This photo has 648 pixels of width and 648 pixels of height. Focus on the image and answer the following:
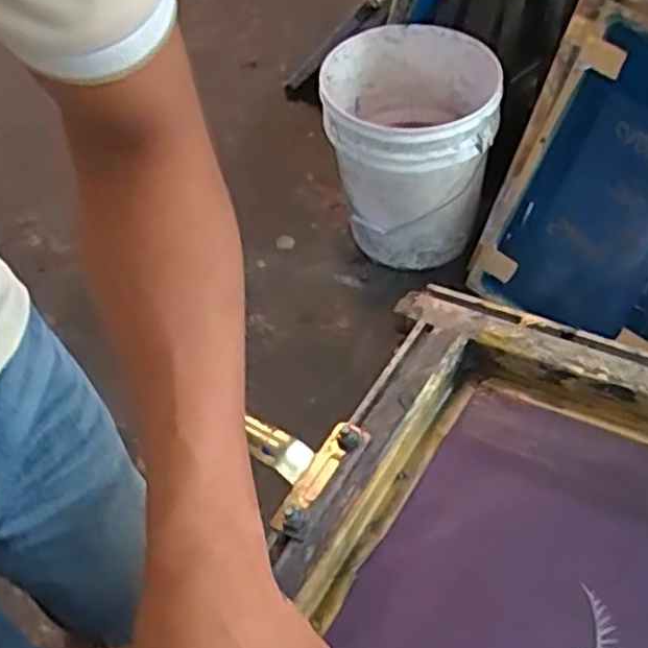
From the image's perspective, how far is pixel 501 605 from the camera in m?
0.417

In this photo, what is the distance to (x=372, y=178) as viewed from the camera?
1430 mm

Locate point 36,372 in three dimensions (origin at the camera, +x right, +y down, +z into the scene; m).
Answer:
(-0.195, 0.035, 0.547)

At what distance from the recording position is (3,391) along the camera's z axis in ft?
1.735

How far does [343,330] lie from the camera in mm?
1535

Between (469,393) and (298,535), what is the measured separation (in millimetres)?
161

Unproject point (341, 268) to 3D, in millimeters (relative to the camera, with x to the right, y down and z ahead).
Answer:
(44, -114, 1598)

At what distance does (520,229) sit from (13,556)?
1.085 metres

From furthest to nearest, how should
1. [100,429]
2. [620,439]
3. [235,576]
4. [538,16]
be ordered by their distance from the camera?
[538,16] > [100,429] > [620,439] > [235,576]

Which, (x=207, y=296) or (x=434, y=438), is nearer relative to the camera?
(x=207, y=296)

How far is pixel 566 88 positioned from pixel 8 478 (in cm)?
115.6

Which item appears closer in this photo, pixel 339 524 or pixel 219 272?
pixel 219 272

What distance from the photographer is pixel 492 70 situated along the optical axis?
4.612 feet

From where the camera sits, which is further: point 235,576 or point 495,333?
point 495,333

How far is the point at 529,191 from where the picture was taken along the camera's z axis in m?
1.396

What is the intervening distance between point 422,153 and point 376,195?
0.142 metres

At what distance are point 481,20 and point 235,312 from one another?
1.373m

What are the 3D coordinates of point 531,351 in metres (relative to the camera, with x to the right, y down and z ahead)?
(0.145, 0.019, 0.505)

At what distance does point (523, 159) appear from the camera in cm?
141.5

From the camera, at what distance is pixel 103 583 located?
2.198 feet

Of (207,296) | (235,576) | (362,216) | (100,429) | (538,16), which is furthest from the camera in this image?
(538,16)

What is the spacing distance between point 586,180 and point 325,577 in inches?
42.69

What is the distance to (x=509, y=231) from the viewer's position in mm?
1431
